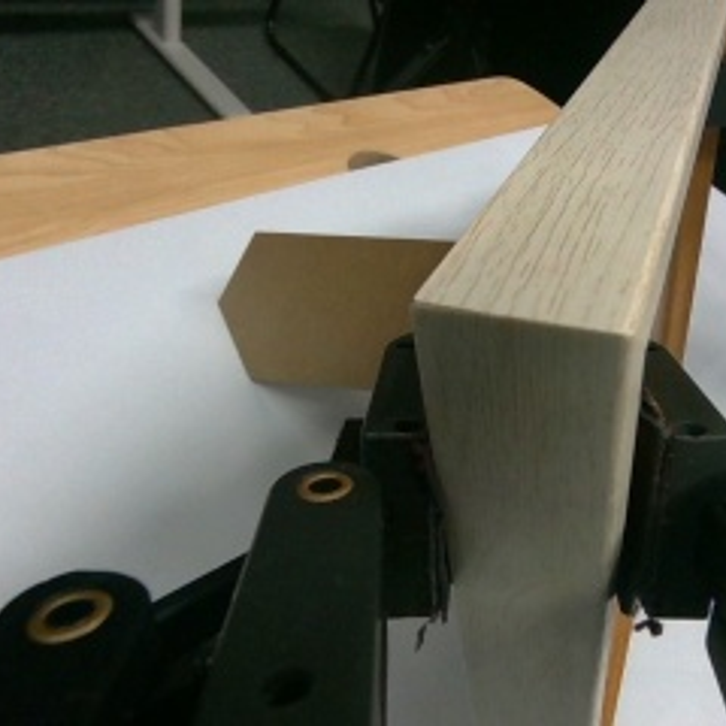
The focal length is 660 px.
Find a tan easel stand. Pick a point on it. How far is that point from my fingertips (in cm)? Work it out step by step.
Where the fingertips would meet: at (518, 375), depth ≈ 11.2 cm
Tan easel stand: at (325, 304), depth ≈ 26.0 cm
Forward = object depth − fingertip depth = 26.0 − 11.2 = 14.8 cm
Right of the fingertips ≈ -6.3 cm
Down from the fingertips ≈ -2.6 cm
Total distance = √(forward² + right² + down²) = √(14.8² + (-6.3)² + (-2.6)²) = 16.3 cm
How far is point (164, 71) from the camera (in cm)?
157.4
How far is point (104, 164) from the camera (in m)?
0.36
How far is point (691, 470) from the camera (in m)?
0.08
